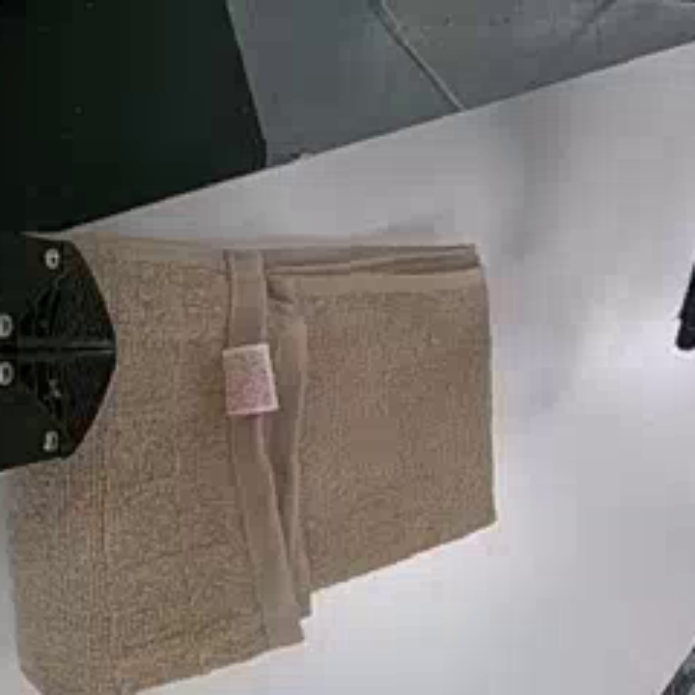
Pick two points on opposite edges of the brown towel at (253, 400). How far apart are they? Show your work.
Actual size ~ 17.9 cm
Opposite edges: (253, 253), (253, 655)
Size in pixels = 655 - 253 = 402 px
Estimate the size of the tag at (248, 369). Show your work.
Actual size ~ 2.7 cm
Opposite edges: (247, 345), (252, 412)
Size in pixels = sqrt((252 - 247)**2 + (412 - 345)**2) = 67 px
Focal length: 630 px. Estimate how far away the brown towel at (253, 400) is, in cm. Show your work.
Depth = focal length * actual size / size in pixels = 630 * 17.9 / 402 = 28.1 cm
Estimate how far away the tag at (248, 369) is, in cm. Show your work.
Depth = focal length * actual size / size in pixels = 630 * 2.7 / 67 = 25.4 cm
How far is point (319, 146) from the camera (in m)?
1.310
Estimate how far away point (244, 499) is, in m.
0.281
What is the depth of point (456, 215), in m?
0.399
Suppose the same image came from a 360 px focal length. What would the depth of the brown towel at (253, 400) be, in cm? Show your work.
Depth = focal length * actual size / size in pixels = 360 * 17.9 / 402 = 16.0 cm
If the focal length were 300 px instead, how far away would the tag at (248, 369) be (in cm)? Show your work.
Depth = focal length * actual size / size in pixels = 300 * 2.7 / 67 = 12.1 cm
